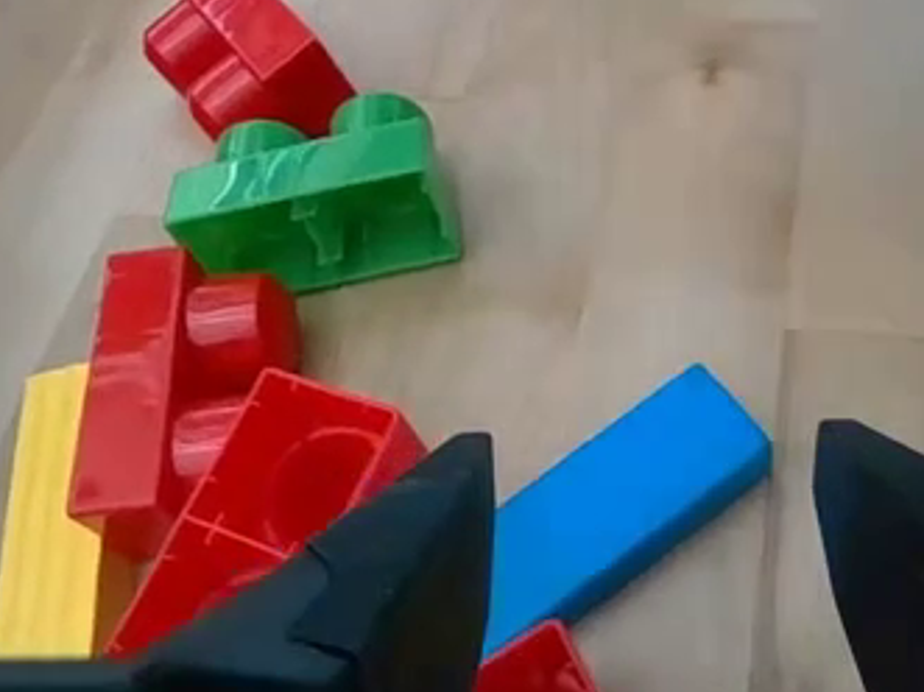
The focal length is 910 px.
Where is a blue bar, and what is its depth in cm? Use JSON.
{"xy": [676, 459], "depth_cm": 17.6}
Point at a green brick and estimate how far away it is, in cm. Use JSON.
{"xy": [322, 210], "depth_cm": 21.1}
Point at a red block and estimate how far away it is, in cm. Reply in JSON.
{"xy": [235, 51], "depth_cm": 23.6}
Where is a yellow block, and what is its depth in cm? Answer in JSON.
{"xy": [62, 592], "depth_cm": 18.6}
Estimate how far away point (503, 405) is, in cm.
20.5
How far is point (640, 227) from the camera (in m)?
0.22
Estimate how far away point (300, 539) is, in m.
0.17
